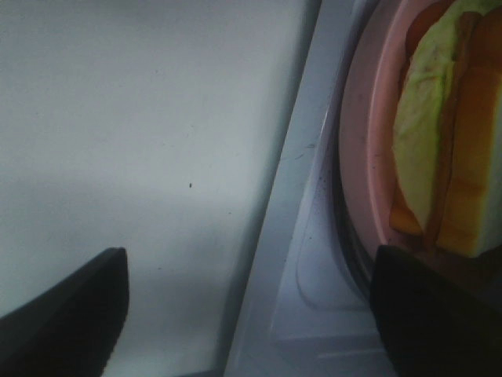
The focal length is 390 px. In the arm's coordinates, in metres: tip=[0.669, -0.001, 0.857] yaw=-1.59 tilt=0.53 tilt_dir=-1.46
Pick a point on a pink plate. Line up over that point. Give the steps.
Pink plate: at (370, 97)
Spot straight below the gripper: (142, 176)
Gap right in the image ~ 0.092 m
Gap up in the image ~ 0.045 m
Image right, in the arm's axes = (cos(yaw), sin(yaw)) = (cos(-1.59), sin(-1.59)) = (-0.019, -1.000)
Image up, in the arm's axes = (-sin(yaw), cos(yaw)) = (1.000, -0.019)
Move = gap right * image right + gap up * image up = 0.092 * (-0.019, -1.000) + 0.045 * (1.000, -0.019) = (0.043, -0.093) m
Target = tip + move = (0.669, -0.001) + (0.043, -0.093) = (0.712, -0.094) m
Length of the move = sqrt(0.043**2 + (-0.093)**2) = 0.102 m
Lined up before moving (within 0.02 m)? 0.102 >= 0.02, so no
